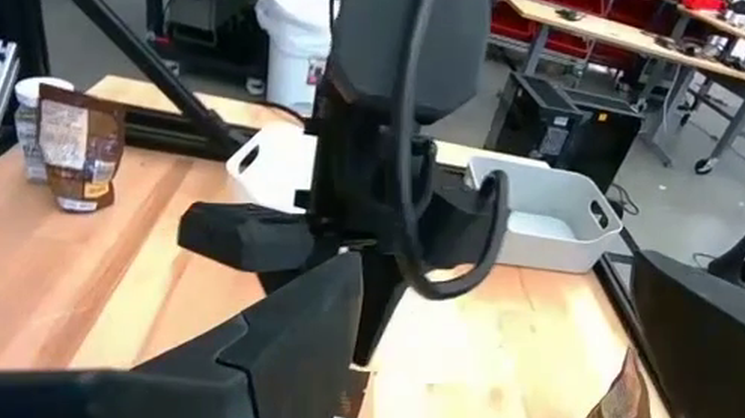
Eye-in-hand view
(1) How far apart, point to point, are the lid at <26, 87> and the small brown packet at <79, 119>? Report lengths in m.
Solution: 0.063 m
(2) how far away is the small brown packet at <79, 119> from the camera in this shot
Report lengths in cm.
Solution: 46.6 cm
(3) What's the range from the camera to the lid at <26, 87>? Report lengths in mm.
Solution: 470 mm
